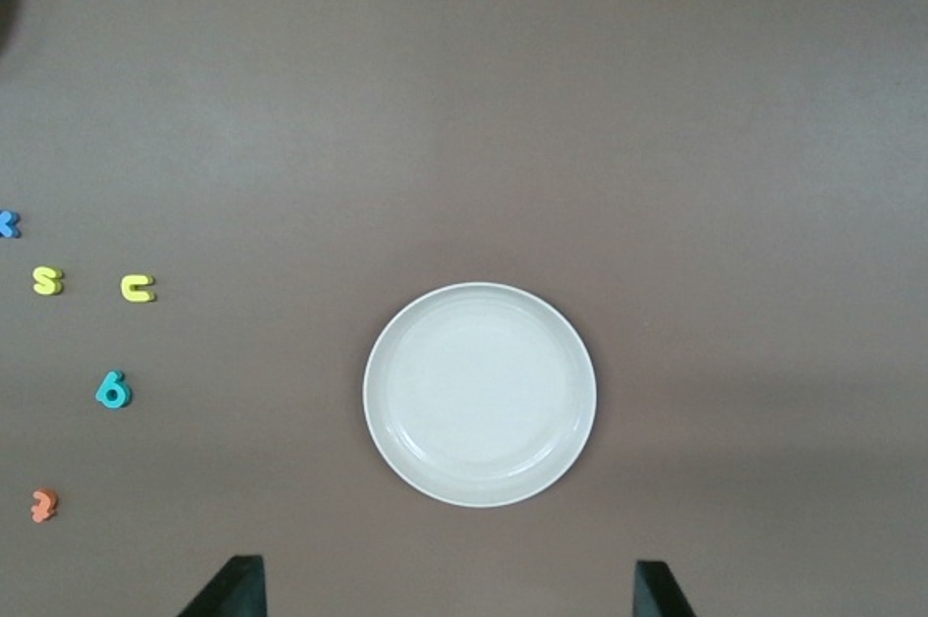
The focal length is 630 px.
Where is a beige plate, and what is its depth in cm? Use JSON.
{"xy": [480, 396], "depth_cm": 55.6}
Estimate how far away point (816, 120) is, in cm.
51.1
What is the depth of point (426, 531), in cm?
58.5
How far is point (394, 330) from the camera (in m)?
0.533
